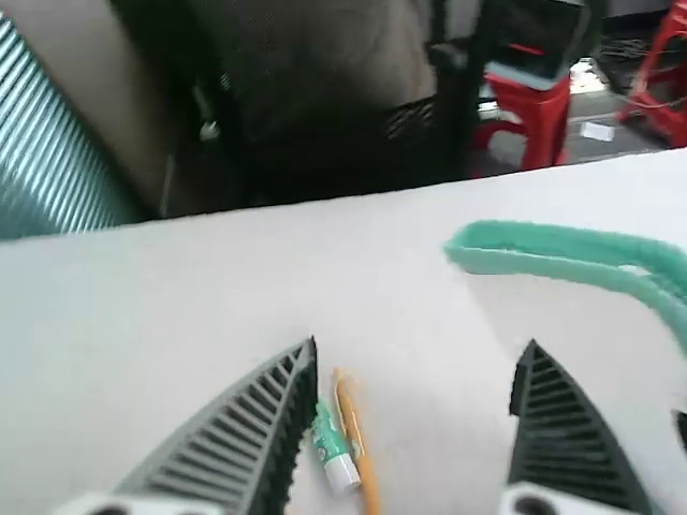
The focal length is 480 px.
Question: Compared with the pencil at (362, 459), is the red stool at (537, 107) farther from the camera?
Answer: yep

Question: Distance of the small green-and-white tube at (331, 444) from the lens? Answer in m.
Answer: 0.347 m

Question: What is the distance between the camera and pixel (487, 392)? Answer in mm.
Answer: 387 mm

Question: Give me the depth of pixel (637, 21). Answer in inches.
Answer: 82.1 in

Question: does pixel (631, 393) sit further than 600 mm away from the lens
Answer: nope

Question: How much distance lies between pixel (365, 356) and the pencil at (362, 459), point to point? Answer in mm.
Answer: 89 mm

